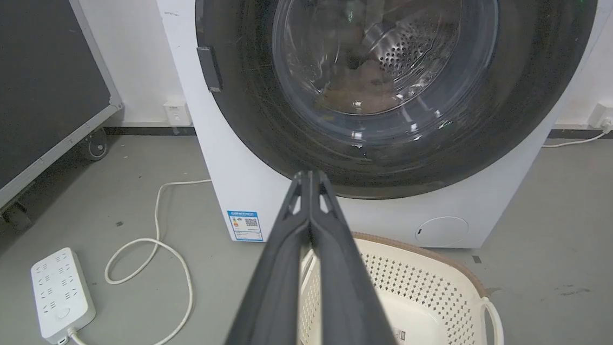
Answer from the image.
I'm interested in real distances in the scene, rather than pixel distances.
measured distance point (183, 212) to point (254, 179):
39 cm
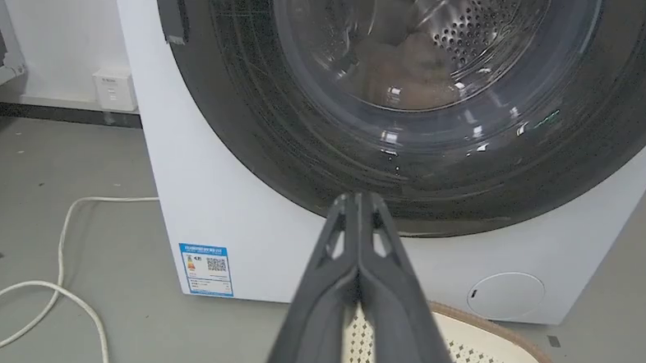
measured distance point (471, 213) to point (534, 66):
17 cm
